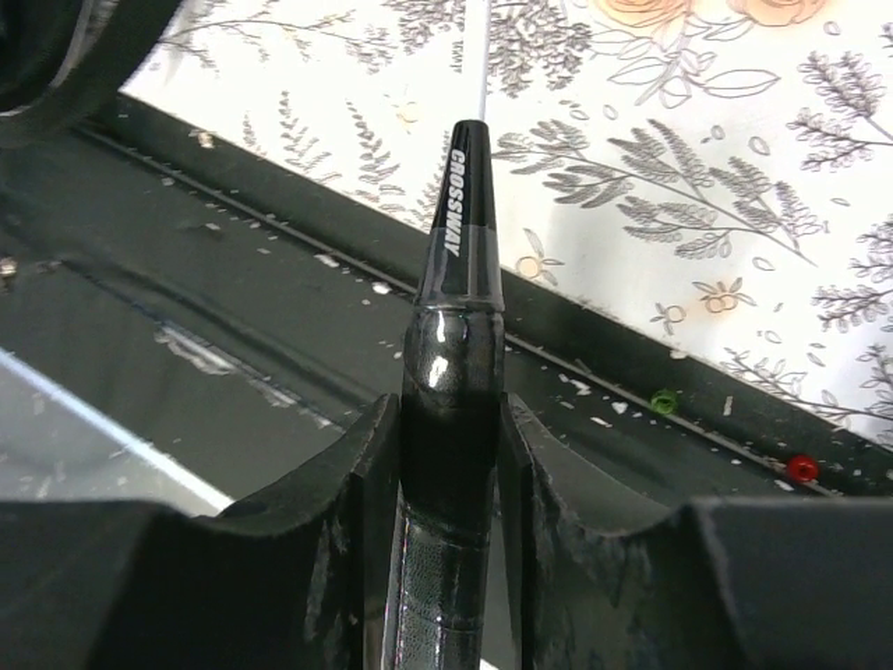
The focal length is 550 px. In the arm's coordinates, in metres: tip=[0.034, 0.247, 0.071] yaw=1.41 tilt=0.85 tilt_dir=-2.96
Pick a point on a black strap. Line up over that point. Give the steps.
Black strap: at (137, 21)
Spot straight below the gripper: (503, 380)
Offset right in the picture ~ -0.152 m
Offset up in the picture ~ 0.148 m
Picture right, in the arm's axes = (cos(yaw), sin(yaw)) = (cos(1.41), sin(1.41)) = (0.160, 0.987)
Picture up, in the arm's axes = (-sin(yaw), cos(yaw)) = (-0.987, 0.160)
Move = offset right * picture right + offset up * picture up = -0.152 * (0.160, 0.987) + 0.148 * (-0.987, 0.160) = (-0.170, -0.126) m
Goal = tip + move = (0.034, 0.247) + (-0.170, -0.126) = (-0.136, 0.121) m
Distance to move = sqrt((-0.170)**2 + (-0.126)**2) = 0.212 m
Lined up before the move (within 0.02 m)? 0.212 >= 0.02, so no
